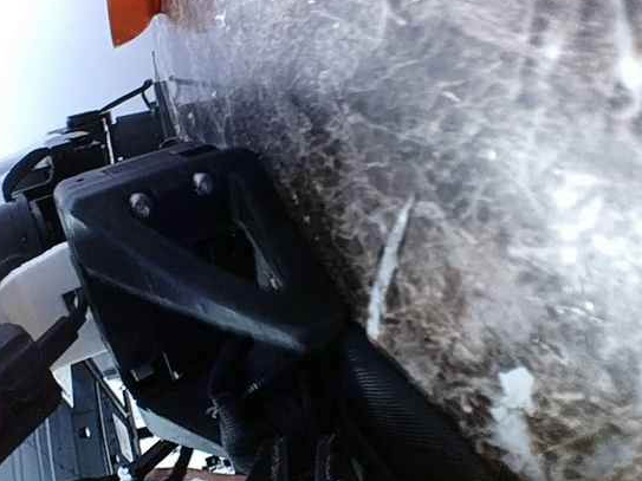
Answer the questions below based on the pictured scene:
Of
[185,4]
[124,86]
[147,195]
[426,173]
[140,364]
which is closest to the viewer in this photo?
[426,173]

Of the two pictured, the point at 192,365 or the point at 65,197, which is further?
the point at 192,365

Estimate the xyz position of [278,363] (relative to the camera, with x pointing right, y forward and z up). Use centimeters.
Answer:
(-1.0, 9.3, -2.9)

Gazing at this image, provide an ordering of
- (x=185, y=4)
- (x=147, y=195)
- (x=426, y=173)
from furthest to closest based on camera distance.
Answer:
(x=185, y=4)
(x=147, y=195)
(x=426, y=173)

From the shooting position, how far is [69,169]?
219mm

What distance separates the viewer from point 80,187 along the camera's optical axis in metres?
0.107

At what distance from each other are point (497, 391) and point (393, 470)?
0.032 metres

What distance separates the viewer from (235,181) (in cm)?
12.1

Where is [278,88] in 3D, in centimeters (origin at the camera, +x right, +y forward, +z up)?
(-1.1, 10.2, 4.0)

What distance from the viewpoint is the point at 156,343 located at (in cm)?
13.6

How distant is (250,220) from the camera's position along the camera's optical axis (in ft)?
0.377

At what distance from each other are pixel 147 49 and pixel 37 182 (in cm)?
50.2

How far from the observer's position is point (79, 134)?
0.238 meters

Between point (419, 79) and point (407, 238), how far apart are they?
0.082 ft

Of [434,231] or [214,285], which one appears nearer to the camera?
[434,231]

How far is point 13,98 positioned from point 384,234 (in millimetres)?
747

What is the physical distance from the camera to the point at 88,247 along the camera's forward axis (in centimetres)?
9.7

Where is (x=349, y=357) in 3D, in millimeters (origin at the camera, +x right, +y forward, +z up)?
(6, 84, -25)

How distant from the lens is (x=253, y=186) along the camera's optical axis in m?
0.120

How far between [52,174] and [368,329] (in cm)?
22.5

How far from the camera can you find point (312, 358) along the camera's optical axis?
9.1 cm

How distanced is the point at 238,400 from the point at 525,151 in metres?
0.085

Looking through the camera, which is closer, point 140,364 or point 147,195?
point 147,195
